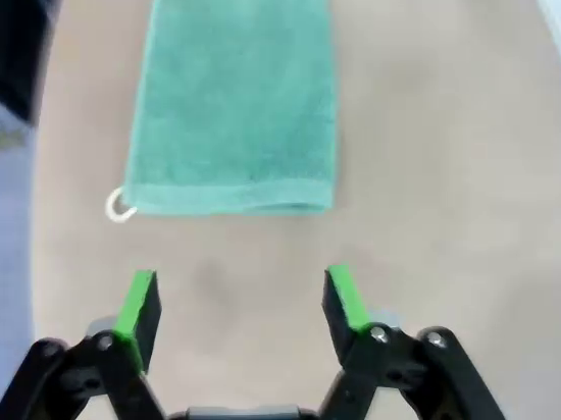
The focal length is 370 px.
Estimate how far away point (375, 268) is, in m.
0.286
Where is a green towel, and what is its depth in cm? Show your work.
Position in the image: (235, 129)
Edge pixels: (142, 72), (333, 72)
Span in pixels = 333 - 142 = 191 px
Physical span ~ 17.8 cm
Distance from the camera = focal length * physical span / span in pixels = 370 * 17.8 / 191 = 34.5 cm
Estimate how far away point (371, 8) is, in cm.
32.7
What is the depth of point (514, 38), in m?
0.310
